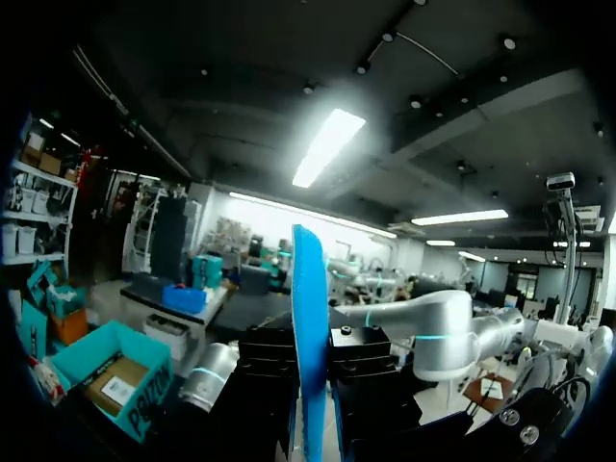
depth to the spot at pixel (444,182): 2.78 m
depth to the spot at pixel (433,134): 1.71 m
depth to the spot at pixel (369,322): 0.42 m
